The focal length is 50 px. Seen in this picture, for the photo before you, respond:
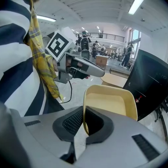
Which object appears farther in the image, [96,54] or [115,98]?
[96,54]

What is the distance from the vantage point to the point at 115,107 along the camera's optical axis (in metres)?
0.138

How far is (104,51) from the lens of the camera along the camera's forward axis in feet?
9.419

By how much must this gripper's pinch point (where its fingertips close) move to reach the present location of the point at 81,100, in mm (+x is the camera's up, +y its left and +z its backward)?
(-256, 36, -805)

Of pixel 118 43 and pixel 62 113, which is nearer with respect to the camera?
pixel 62 113

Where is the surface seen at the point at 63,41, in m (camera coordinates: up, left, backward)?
(0.106, 0.051, -0.095)

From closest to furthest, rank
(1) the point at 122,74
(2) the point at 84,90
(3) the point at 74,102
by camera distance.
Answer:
(3) the point at 74,102 → (2) the point at 84,90 → (1) the point at 122,74

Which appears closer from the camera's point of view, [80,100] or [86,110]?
[86,110]

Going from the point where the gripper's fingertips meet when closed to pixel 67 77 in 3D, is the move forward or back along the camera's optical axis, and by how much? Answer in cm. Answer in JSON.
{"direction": "forward", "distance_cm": 6.0}

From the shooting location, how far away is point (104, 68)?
1.950 m

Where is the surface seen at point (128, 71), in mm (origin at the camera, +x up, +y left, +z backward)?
(595, -2102, -1827)

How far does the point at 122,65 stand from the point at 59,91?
313.3 cm

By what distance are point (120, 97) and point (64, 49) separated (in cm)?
22.9

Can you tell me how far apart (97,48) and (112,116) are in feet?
12.293

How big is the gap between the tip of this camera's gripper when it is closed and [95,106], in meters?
0.049

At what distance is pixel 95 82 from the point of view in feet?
4.390

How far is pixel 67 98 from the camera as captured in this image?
922 mm

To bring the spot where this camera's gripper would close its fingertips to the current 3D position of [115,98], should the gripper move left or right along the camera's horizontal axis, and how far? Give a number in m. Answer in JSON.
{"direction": "right", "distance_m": 0.113}

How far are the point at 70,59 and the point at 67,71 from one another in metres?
0.040

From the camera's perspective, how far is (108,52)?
285.4 centimetres

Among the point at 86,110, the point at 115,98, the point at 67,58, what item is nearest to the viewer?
the point at 86,110

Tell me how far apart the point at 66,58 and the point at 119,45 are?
427.9 cm

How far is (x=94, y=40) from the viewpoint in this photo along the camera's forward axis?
275.0 centimetres

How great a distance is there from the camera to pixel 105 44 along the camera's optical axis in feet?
8.928

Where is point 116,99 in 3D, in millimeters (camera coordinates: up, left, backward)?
(-55, -112, -147)

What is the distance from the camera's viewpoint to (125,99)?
0.144m

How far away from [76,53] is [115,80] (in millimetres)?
906
